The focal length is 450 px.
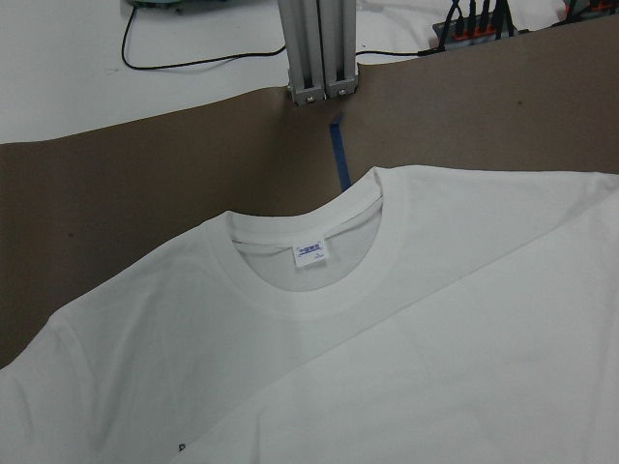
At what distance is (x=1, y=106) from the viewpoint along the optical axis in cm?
64.0

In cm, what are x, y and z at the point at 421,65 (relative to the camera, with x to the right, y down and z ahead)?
(11.6, -17.3, 46.8)

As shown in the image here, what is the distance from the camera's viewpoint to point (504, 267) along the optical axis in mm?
391

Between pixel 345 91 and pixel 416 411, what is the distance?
0.306 m

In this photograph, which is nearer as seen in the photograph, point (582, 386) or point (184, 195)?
point (582, 386)

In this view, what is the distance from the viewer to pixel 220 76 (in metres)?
0.620

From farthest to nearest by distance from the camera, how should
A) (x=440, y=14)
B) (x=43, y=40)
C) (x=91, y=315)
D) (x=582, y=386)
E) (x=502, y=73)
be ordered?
(x=43, y=40) → (x=440, y=14) → (x=502, y=73) → (x=91, y=315) → (x=582, y=386)

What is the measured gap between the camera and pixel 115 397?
0.387 m

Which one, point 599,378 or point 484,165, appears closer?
point 599,378

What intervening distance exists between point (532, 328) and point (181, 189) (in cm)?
34.6

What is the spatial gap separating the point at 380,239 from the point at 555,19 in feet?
1.402

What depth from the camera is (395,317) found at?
386 mm

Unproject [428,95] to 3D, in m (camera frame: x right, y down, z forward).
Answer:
(0.120, -0.138, 0.456)

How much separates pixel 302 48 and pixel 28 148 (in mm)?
318

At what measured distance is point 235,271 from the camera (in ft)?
1.358

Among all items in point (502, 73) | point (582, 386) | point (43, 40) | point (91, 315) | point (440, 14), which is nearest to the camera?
point (582, 386)

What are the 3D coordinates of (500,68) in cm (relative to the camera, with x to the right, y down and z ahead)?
(19.5, -16.7, 45.9)

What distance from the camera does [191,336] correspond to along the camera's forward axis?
0.398 metres

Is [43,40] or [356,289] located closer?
[356,289]

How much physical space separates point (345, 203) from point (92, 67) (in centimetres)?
46.5

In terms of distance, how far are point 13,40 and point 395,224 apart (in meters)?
0.661

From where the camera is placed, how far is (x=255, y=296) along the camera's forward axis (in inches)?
15.93

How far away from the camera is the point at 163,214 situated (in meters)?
0.441
